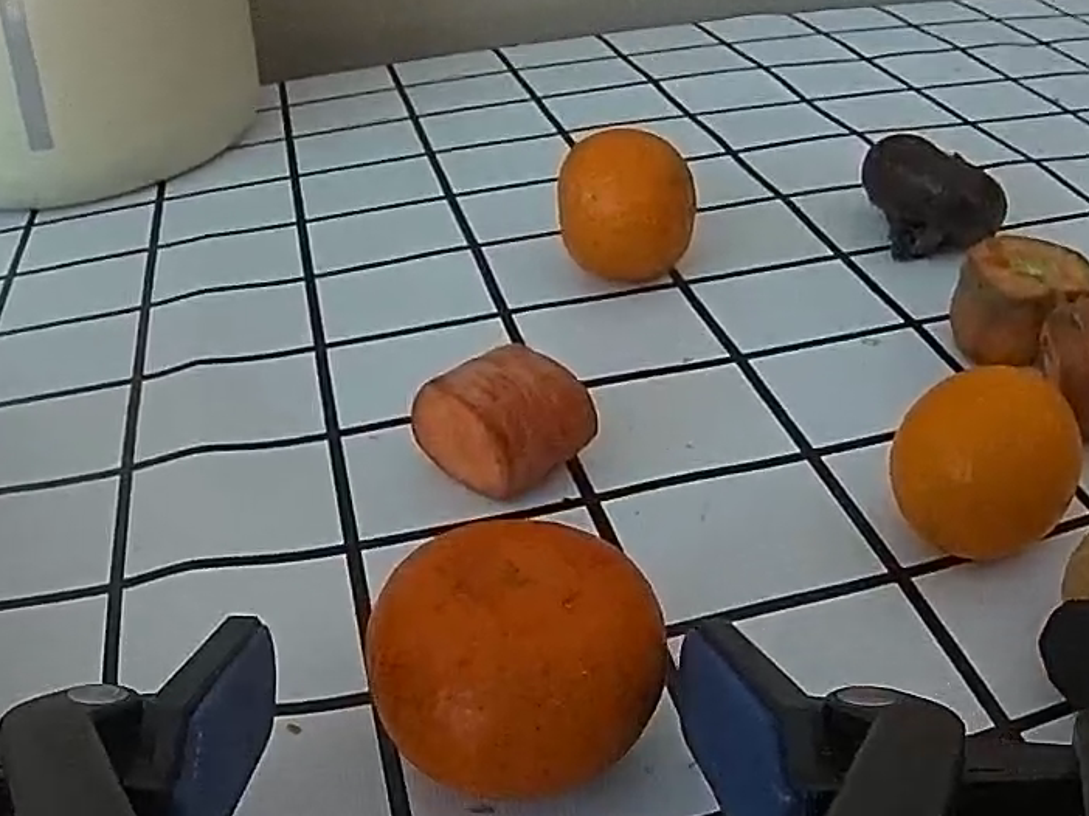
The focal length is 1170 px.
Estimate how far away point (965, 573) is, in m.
0.20
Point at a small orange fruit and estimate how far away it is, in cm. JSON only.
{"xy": [619, 185], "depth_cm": 28.4}
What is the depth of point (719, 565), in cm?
20.7
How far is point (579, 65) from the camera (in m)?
0.47
